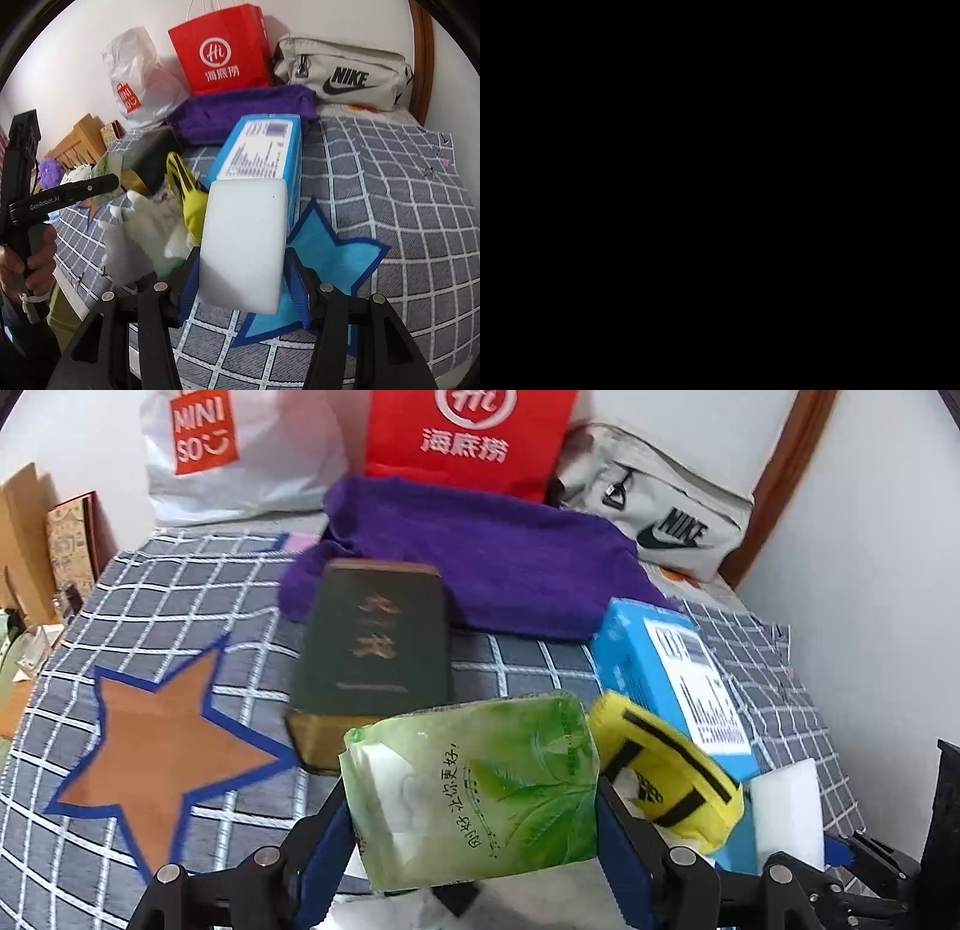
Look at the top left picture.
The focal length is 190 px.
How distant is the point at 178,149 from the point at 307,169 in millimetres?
234

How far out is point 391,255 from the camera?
137mm

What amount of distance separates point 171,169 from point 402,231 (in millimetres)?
268

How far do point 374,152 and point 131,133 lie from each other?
66.3 cm

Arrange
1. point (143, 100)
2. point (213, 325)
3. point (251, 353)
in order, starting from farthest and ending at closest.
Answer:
1. point (143, 100)
2. point (213, 325)
3. point (251, 353)

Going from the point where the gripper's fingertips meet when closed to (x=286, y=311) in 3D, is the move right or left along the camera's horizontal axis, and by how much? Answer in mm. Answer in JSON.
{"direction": "right", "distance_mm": 36}

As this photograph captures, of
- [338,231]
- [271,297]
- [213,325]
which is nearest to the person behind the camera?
[271,297]

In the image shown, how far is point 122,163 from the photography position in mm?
177

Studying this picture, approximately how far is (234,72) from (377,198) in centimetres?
43.0

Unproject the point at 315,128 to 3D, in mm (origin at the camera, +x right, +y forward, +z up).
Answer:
(132, 300, 138)

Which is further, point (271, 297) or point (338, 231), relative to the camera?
point (338, 231)

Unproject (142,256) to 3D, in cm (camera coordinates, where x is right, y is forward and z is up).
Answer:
(-11.8, 18.7, -6.2)

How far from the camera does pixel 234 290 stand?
0.320ft

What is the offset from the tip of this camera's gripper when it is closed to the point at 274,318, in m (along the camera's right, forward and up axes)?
(0.025, 0.008, -0.063)

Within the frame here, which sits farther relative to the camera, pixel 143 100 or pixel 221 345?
pixel 143 100

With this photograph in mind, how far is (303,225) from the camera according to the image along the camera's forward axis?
191 mm

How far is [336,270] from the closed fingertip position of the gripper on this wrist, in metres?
0.090

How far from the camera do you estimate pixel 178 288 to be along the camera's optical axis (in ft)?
0.246

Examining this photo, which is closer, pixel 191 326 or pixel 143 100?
pixel 191 326

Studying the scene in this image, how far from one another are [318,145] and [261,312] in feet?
0.857

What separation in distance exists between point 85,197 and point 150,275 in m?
0.114

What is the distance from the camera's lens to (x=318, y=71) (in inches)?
12.43

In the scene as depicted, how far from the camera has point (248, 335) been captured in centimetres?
13.2

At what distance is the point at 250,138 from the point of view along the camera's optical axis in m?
0.211

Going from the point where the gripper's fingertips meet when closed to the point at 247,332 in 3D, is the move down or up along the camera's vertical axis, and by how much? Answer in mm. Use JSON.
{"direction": "down", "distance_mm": 76}

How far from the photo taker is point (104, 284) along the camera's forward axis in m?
0.187

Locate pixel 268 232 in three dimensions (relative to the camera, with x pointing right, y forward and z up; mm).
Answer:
(14, 103, -16)
